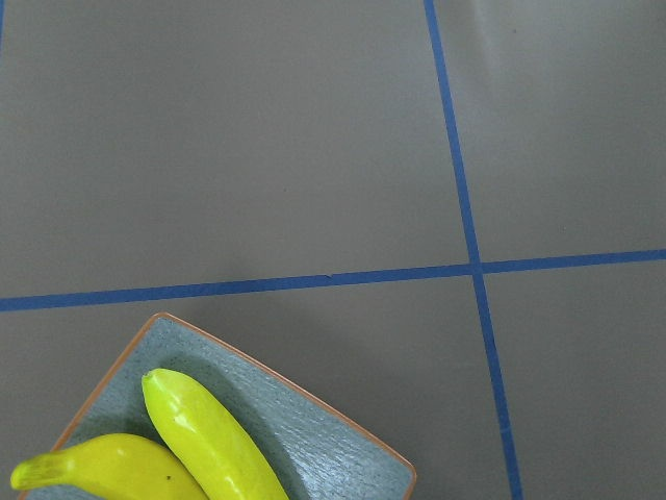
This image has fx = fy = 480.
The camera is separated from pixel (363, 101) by 45.9 cm.
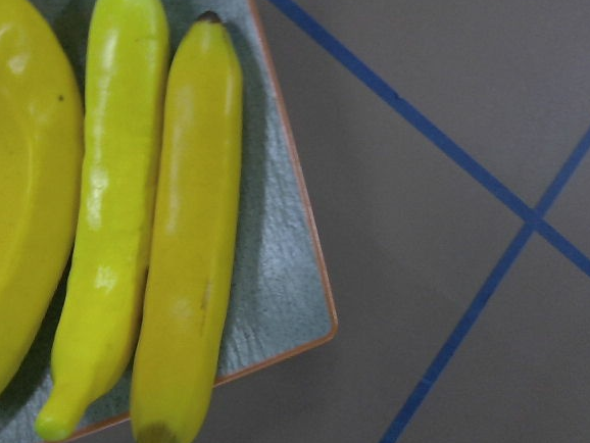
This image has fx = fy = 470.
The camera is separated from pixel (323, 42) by 29.3 cm.
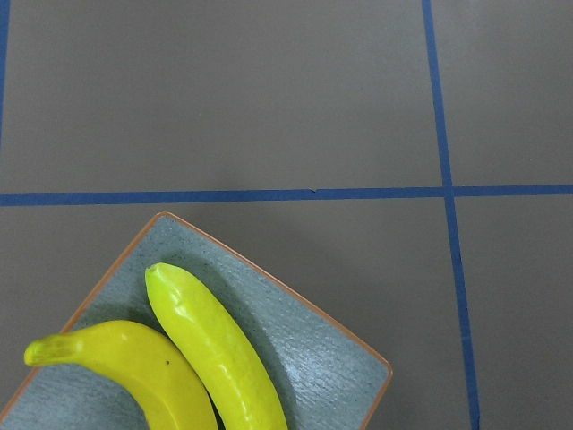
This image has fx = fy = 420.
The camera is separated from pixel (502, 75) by 43.9 cm.
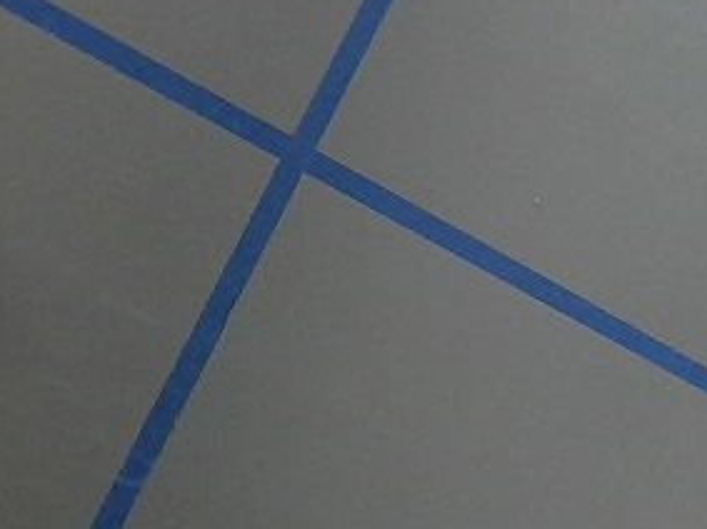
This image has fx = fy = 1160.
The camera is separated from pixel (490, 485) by 46.9 cm.
